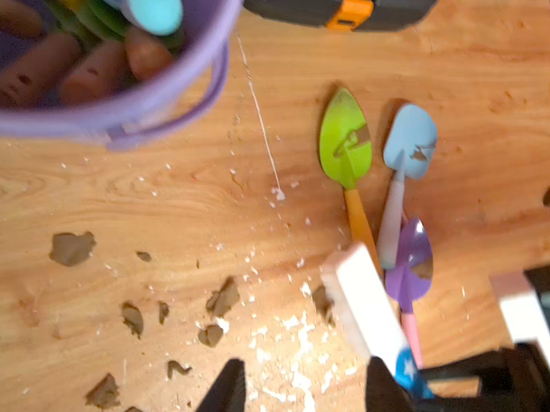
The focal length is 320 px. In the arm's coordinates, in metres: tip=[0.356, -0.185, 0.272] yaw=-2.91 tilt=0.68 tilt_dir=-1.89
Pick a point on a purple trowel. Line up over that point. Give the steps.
Purple trowel: pixel (410, 252)
Where the gripper would land: (202, 270)
Gap right in the picture ≈ 0.256 m
Gap up in the picture ≈ 0.009 m
Picture right, in the arm's axes = (cos(yaw), sin(yaw)) = (cos(-2.91), sin(-2.91)) = (-0.973, -0.230)
Picture up, in the arm's axes = (-sin(yaw), cos(yaw)) = (0.230, -0.973)
Move = gap right * picture right + gap up * picture up = 0.256 * (-0.973, -0.230) + 0.009 * (0.230, -0.973) = (-0.247, -0.068) m
Target = tip + move = (0.356, -0.185) + (-0.247, -0.068) = (0.109, -0.253) m
Length of the move = sqrt((-0.247)^2 + (-0.068)^2) = 0.256 m
Lined up already (within 0.02 m)? 0.256 >= 0.02, so no
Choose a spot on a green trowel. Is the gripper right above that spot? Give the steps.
Green trowel: pixel (347, 138)
Where the gripper would land: (202, 270)
Gap right in the picture ≈ 0.165 m
Gap up in the picture ≈ 0.141 m
Picture right, in the arm's axes = (cos(yaw), sin(yaw)) = (cos(-2.91), sin(-2.91)) = (-0.973, -0.230)
Picture up, in the arm's axes = (-sin(yaw), cos(yaw)) = (0.230, -0.973)
Move = gap right * picture right + gap up * picture up = 0.165 * (-0.973, -0.230) + 0.141 * (0.230, -0.973) = (-0.128, -0.175) m
Target = tip + move = (0.356, -0.185) + (-0.128, -0.175) = (0.228, -0.360) m
Length of the move = sqrt((-0.128)^2 + (-0.175)^2) = 0.217 m
Lined up (within 0.02 m)? 0.217 >= 0.02, so no
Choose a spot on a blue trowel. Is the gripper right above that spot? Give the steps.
Blue trowel: pixel (408, 127)
Where the gripper would land: (202, 270)
Gap right in the picture ≈ 0.255 m
Gap up in the picture ≈ 0.161 m
Picture right, in the arm's axes = (cos(yaw), sin(yaw)) = (cos(-2.91), sin(-2.91)) = (-0.973, -0.230)
Picture up, in the arm's axes = (-sin(yaw), cos(yaw)) = (0.230, -0.973)
Move = gap right * picture right + gap up * picture up = 0.255 * (-0.973, -0.230) + 0.161 * (0.230, -0.973) = (-0.211, -0.215) m
Target = tip + move = (0.356, -0.185) + (-0.211, -0.215) = (0.145, -0.400) m
Length of the move = sqrt((-0.211)^2 + (-0.215)^2) = 0.301 m
Lined up (within 0.02 m)? 0.301 >= 0.02, so no
